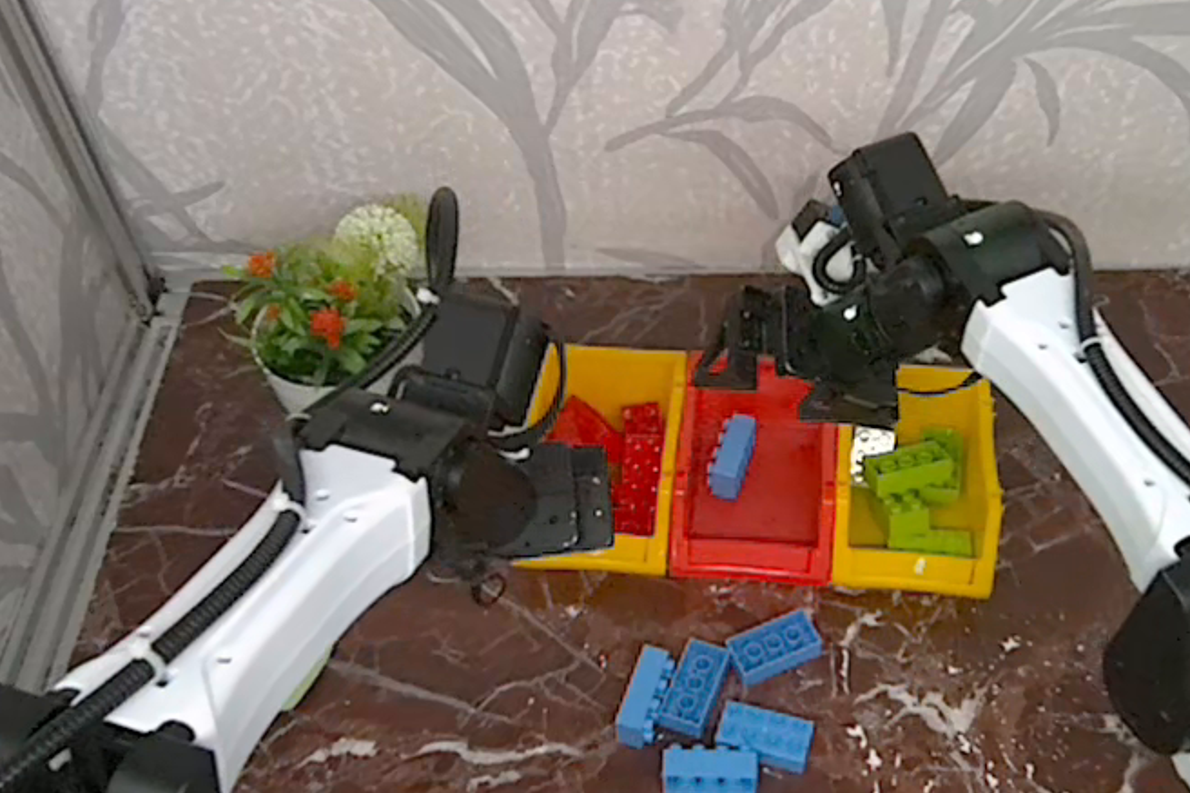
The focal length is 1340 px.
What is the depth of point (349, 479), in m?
0.599
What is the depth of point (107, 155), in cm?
115.2
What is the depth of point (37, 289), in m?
1.109
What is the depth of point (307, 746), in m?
0.939
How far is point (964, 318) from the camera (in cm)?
73.5
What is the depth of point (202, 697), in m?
0.483
